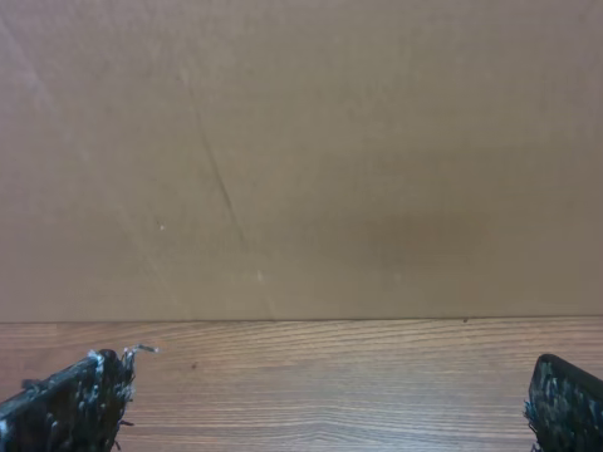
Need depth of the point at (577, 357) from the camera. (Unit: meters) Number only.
0.532
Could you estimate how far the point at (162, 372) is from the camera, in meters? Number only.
0.638
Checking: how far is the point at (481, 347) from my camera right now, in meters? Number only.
0.567
